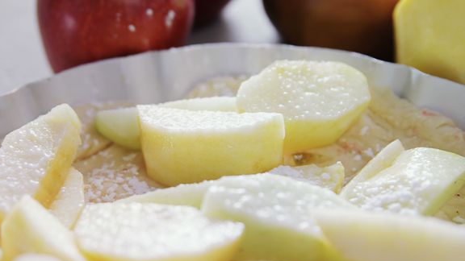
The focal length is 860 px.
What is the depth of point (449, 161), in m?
0.356
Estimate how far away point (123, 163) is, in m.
0.414
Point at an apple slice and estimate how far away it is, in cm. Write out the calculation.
Pixel: (274, 217)
Edge pixels: (207, 191), (329, 247)
Size in pixels = √((329 − 207)² + (247 − 191)²) = 134 px
Real size ≈ 5.0 cm
Distance from the camera = focal length × real size / size in pixels = 860 × 5.0 / 134 = 32.1 cm
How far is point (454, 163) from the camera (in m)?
0.355
